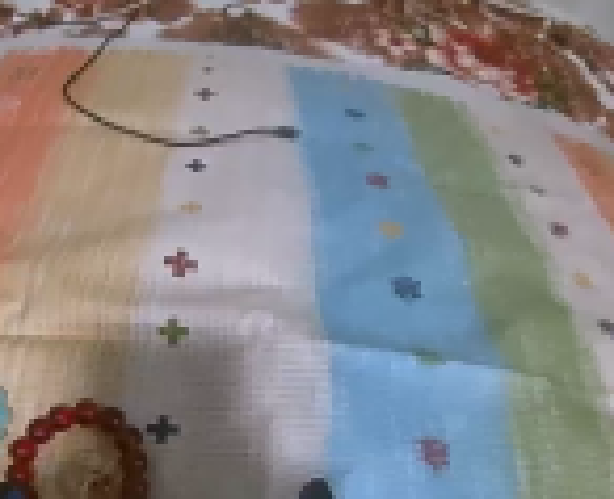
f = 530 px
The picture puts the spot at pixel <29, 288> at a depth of 274 millimeters.
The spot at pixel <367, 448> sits 243 millimeters from the camera.
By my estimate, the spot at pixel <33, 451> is 206 millimeters from the camera.
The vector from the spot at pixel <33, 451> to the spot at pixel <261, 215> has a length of 216 millimeters.
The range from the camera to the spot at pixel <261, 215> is 361 millimeters.
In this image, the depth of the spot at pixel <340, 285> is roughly 326 millimeters.
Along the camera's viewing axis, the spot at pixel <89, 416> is 225 millimeters out.
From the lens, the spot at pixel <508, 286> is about 367 millimeters away.
